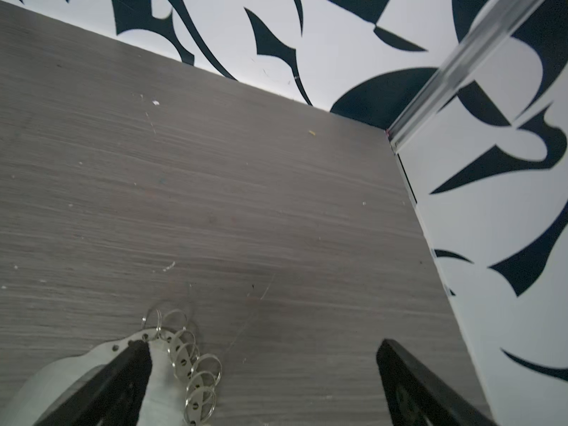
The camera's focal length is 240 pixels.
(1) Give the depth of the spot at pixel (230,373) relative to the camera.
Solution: It's roughly 7.2 in from the lens.
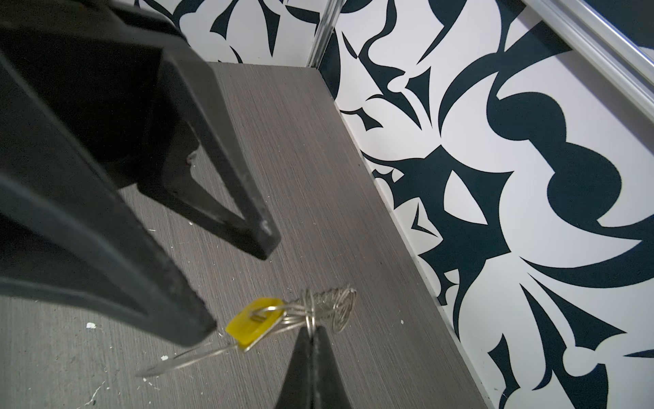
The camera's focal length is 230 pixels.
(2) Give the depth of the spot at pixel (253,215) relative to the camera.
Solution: It's roughly 3.7 in from the lens.
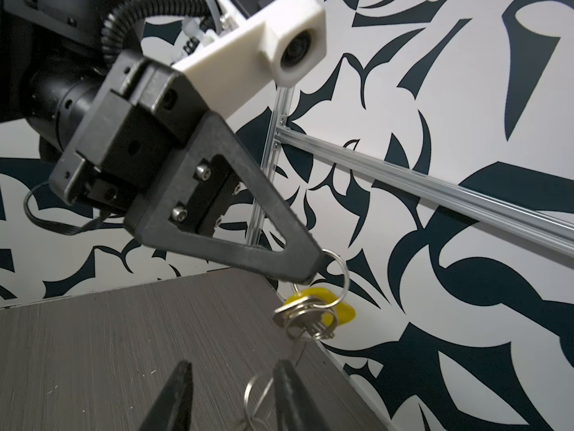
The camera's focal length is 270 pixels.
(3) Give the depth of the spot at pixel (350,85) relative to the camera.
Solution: It's roughly 24.2 in from the lens.
